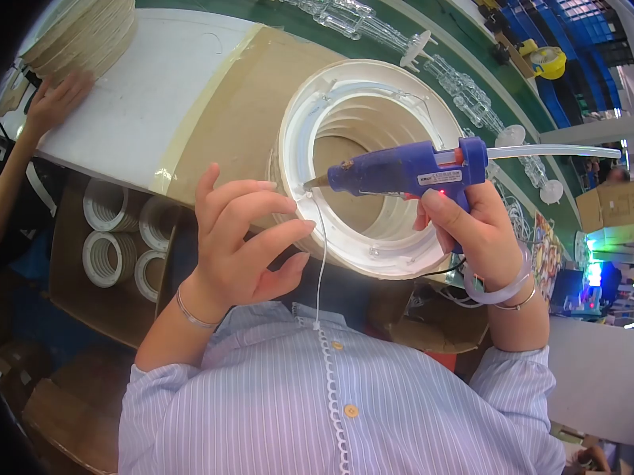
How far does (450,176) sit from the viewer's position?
0.440 ft

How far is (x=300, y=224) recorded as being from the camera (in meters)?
0.163

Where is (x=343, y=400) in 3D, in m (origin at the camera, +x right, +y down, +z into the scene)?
(0.019, 0.139, 0.175)

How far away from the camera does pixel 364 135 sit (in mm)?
326

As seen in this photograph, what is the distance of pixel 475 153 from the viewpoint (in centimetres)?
11.6

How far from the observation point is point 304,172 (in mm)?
202

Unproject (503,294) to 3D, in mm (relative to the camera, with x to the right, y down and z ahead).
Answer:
(149, 47, 152)

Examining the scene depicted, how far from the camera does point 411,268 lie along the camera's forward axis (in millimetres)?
224

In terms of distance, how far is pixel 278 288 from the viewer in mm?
177

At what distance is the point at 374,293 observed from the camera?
0.573m

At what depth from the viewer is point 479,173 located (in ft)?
0.407

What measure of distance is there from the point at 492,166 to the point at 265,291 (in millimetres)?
519

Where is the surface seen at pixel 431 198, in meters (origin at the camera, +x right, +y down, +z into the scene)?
(0.073, -0.025, 0.142)

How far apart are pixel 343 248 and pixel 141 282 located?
981mm

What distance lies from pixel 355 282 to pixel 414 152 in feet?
1.559

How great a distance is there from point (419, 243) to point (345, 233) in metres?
0.083
